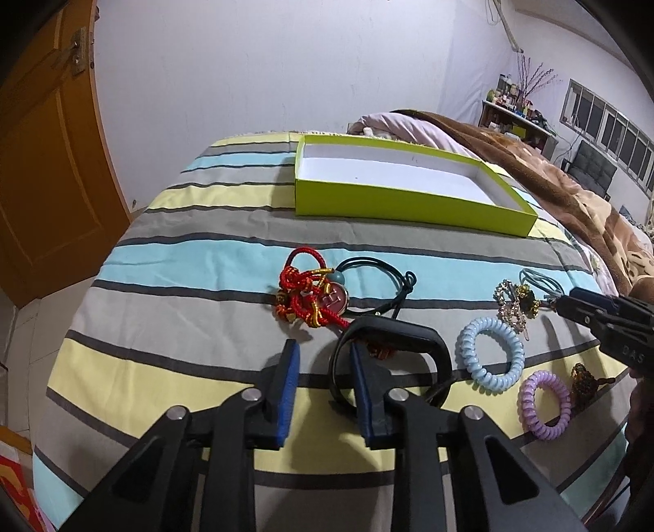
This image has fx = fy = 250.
Need the farther of the point at [392, 152] and the point at [261, 329] from the camera.
=> The point at [392, 152]
what is distance of the point at [334, 96] to the camera
(Unit: centimetres)
=> About 108.0 centimeters
Compute the depth of the point at [153, 318] in camera coordinates. (Unit: centimetres)
=> About 13.5 centimeters
How far away does the point at [437, 276] sit from the point where this was shot? (Unit: centimetres)
=> About 17.6 centimeters
Tell me how far into the scene the point at [331, 107] sits, measured from the camera. (Unit: centimetres)
=> About 112.9 centimeters
Tell me the distance from the viewpoint to the point at [332, 66]. (Unit: centimetres)
=> About 94.1 centimeters
